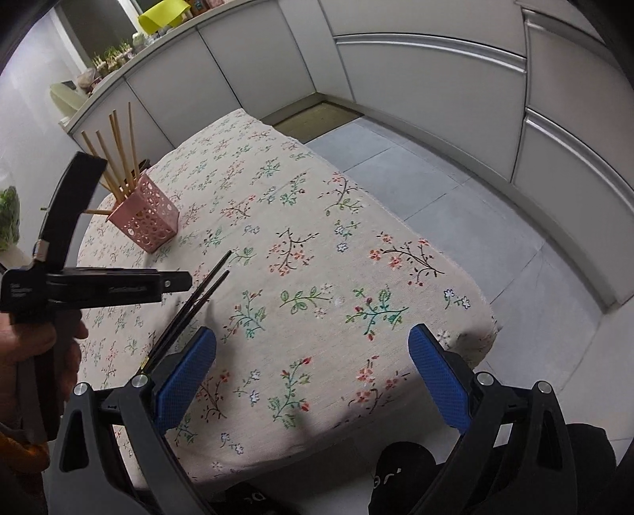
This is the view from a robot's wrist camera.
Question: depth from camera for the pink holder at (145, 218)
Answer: Roughly 292 millimetres.

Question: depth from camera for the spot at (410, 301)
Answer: Roughly 160 millimetres.

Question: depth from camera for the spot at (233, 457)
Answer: Roughly 136 millimetres.

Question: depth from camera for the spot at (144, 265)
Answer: Roughly 325 millimetres.

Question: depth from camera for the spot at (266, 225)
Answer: Roughly 260 millimetres.

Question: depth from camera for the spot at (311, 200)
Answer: Roughly 253 millimetres.

